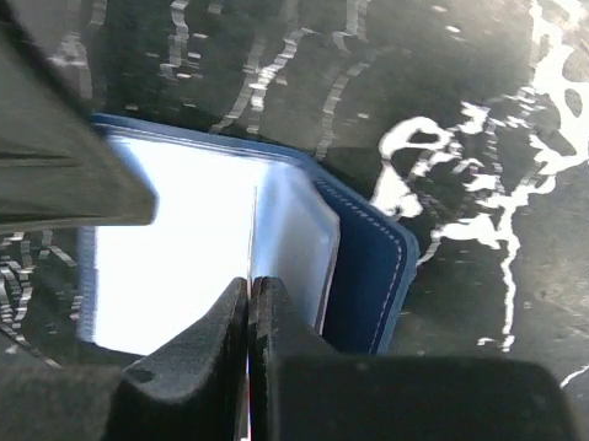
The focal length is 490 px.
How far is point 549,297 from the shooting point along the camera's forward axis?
168mm

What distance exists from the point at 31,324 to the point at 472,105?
0.25 meters

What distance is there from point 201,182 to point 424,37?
0.305ft

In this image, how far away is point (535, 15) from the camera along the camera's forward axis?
5.77 inches

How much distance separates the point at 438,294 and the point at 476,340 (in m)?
0.02

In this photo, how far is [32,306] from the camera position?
262 mm

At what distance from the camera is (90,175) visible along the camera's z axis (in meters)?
0.17

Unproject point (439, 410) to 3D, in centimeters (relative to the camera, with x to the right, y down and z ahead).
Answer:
(1.0, 1.3, 3.2)

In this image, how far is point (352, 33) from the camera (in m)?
0.17

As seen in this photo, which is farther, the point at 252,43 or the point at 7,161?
the point at 252,43

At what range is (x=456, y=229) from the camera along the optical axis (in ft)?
0.56

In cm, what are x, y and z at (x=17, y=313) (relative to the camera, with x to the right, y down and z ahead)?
(-15.8, 5.3, 26.8)

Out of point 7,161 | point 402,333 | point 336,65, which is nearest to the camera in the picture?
point 7,161

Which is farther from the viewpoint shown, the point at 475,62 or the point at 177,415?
the point at 475,62

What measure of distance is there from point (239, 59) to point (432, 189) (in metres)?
0.09

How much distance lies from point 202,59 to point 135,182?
0.178 feet

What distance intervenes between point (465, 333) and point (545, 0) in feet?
0.37

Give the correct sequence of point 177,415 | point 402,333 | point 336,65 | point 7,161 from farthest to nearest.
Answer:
point 402,333, point 336,65, point 7,161, point 177,415

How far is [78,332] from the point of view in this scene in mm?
255

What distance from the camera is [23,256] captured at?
253 millimetres

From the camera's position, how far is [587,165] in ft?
0.50

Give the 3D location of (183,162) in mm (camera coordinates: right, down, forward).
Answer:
(-42, -22, 182)

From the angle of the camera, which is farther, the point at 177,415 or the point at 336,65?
the point at 336,65
